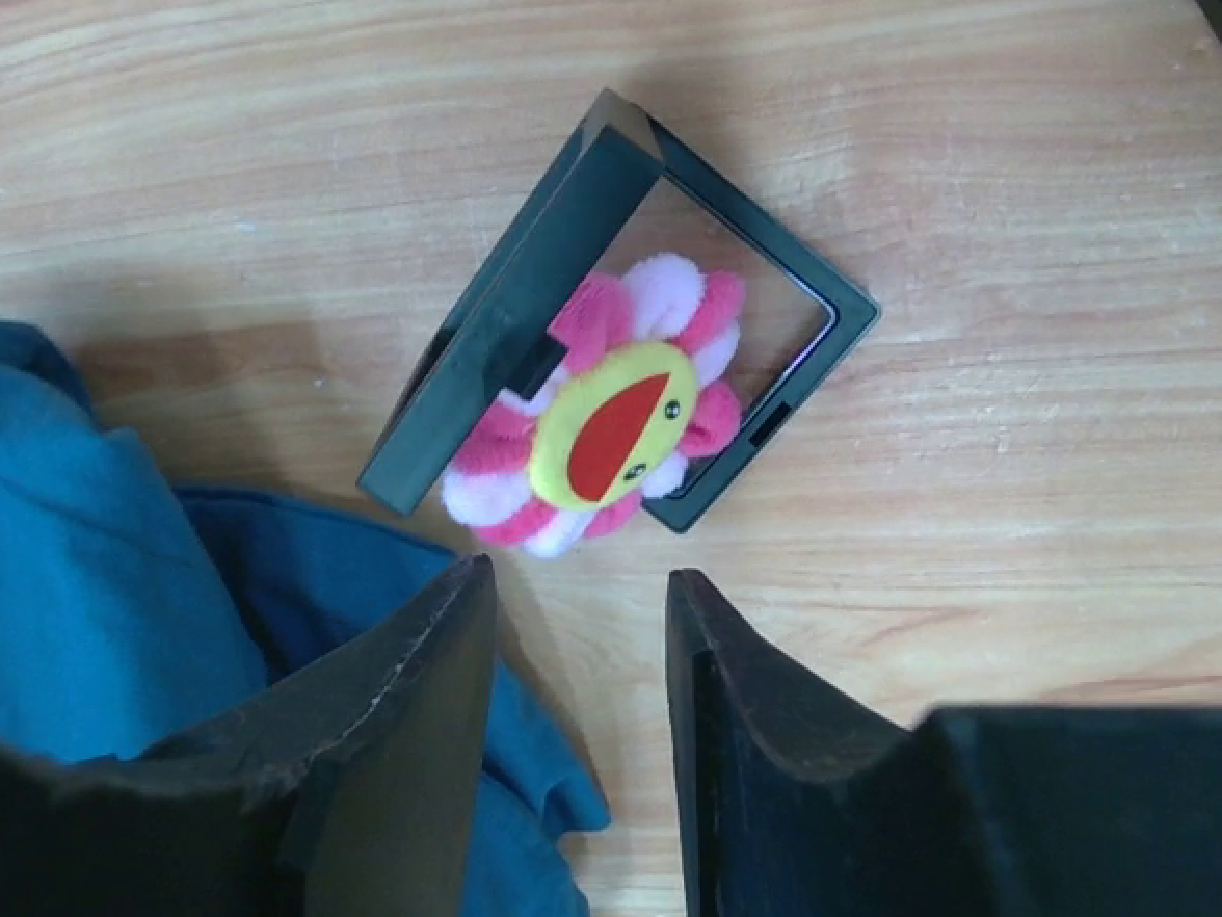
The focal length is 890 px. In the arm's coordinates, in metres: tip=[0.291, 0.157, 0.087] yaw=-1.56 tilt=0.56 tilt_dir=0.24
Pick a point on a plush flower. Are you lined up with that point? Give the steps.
Plush flower: pixel (580, 452)
Where the gripper would land: (609, 502)
Gap right in the image ≈ -0.004 m
Gap up in the image ≈ 0.014 m
Image right, in the arm's axes = (cos(yaw), sin(yaw)) = (cos(-1.56), sin(-1.56)) = (0.011, -1.000)
Image up, in the arm's axes = (-sin(yaw), cos(yaw)) = (1.000, 0.011)
Move = gap right × image right + gap up × image up = -0.004 × (0.011, -1.000) + 0.014 × (1.000, 0.011) = (0.014, 0.004) m
Target = tip + move = (0.291, 0.157) + (0.014, 0.004) = (0.305, 0.161) m
Length of the move = √(0.014² + 0.004²) = 0.015 m
Lined up (within 0.02 m)? 0.015 < 0.02, so yes
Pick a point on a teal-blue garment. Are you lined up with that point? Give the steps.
Teal-blue garment: pixel (73, 599)
Where the gripper would land: (609, 502)
Gap right in the image ≈ -0.096 m
Gap up in the image ≈ -0.010 m
Image right, in the arm's axes = (cos(yaw), sin(yaw)) = (cos(-1.56), sin(-1.56)) = (0.011, -1.000)
Image up, in the arm's axes = (-sin(yaw), cos(yaw)) = (1.000, 0.011)
Move = gap right × image right + gap up × image up = -0.096 × (0.011, -1.000) + (-0.010) × (1.000, 0.011) = (-0.011, 0.096) m
Target = tip + move = (0.291, 0.157) + (-0.011, 0.096) = (0.280, 0.253) m
Length of the move = √((-0.011)² + 0.096²) = 0.097 m
Lined up (within 0.02 m)? 0.097 ≥ 0.02, so no
